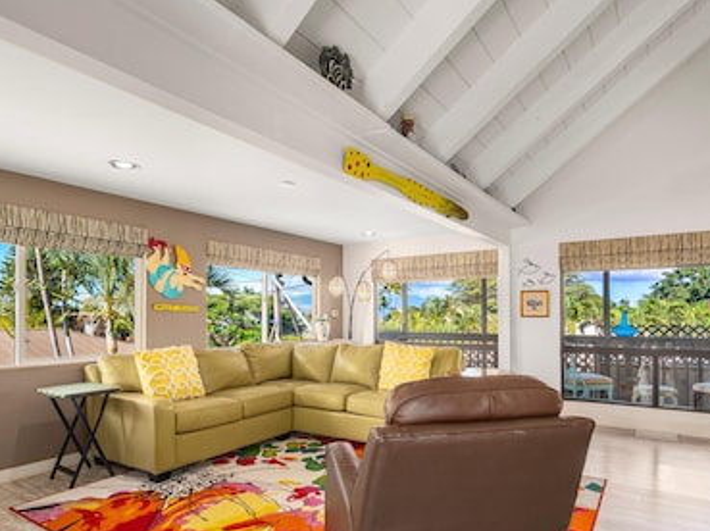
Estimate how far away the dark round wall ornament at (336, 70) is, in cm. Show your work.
Edge pixels: (336, 46), (336, 87)
Real span ≈ 22.9 cm
Apparent span = 87 - 46 = 41 px
Focal length ≈ 470 px
Distance from the camera = focal length · real span / apparent span = 470 · 22.9 / 41 = 262.5 cm
